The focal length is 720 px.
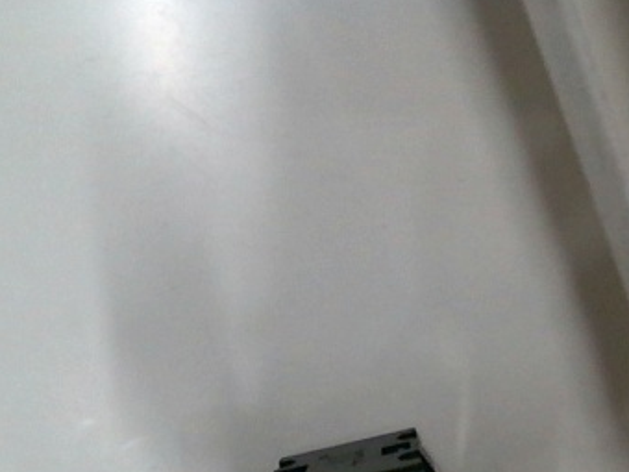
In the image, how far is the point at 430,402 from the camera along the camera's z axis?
16.5cm

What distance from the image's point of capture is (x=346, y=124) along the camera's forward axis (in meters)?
0.165

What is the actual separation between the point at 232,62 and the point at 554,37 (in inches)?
3.10

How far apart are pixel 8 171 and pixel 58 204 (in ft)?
0.041

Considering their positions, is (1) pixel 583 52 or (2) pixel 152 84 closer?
(1) pixel 583 52

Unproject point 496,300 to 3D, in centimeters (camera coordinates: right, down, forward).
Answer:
(4.3, 1.5, 16.3)

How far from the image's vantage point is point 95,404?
0.168 metres

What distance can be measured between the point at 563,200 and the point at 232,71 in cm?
8.0

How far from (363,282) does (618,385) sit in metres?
0.066

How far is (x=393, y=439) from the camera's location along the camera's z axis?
16.1 cm

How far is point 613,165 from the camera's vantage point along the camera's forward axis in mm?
108

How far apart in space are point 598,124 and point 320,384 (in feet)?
0.291

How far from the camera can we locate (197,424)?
167mm

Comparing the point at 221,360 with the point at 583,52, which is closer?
the point at 583,52

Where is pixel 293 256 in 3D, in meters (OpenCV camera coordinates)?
(-0.004, 0.005, 0.166)

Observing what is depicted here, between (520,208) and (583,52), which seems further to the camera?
(520,208)

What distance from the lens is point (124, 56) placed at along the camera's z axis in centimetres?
16.8

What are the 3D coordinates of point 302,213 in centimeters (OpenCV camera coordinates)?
(-0.2, -0.5, 16.6)

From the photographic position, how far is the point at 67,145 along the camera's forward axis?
0.553ft

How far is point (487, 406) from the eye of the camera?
16.4 cm

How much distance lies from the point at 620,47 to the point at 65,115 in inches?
4.62
